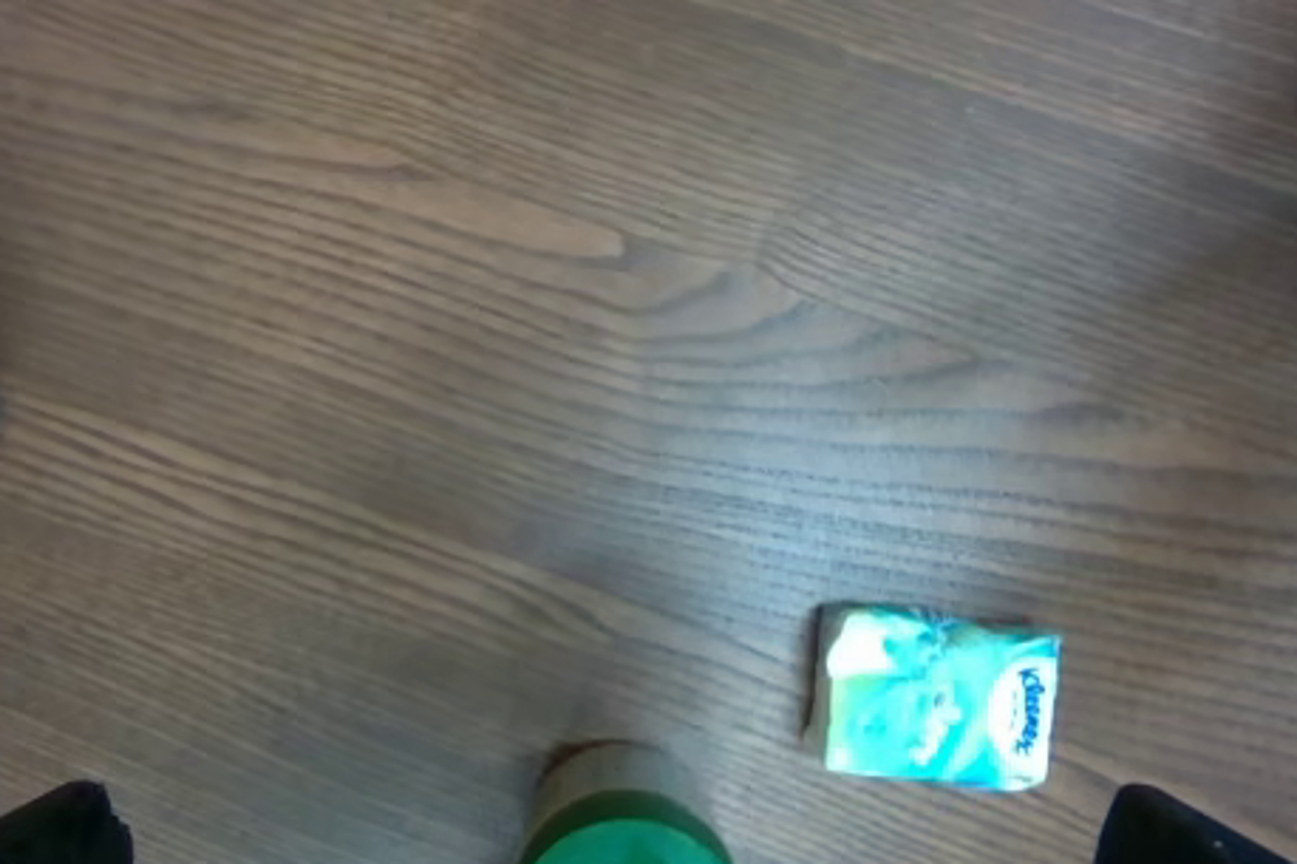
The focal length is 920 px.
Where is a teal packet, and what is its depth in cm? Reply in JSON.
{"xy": [938, 684], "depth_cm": 29.4}
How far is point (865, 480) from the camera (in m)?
0.323
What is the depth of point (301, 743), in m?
0.328
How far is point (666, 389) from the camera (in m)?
0.325
